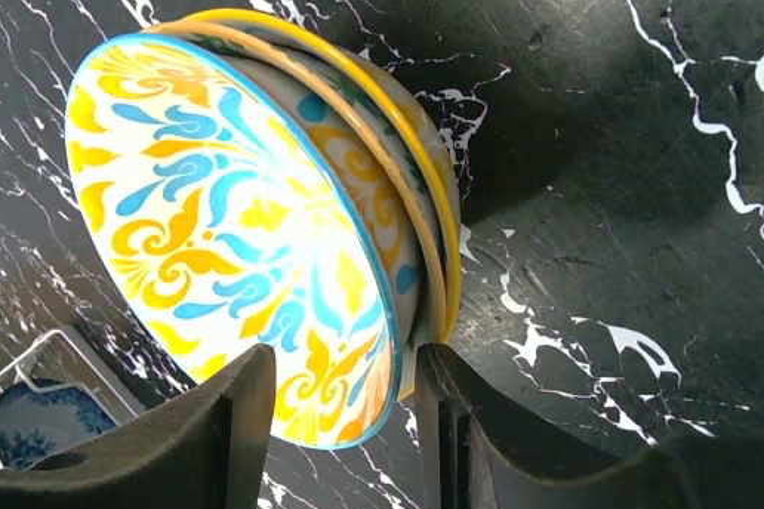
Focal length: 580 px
> Which of the two, the dish rack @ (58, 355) or the flowered bowl @ (230, 231), is closer to the fingers of the gripper?
flowered bowl
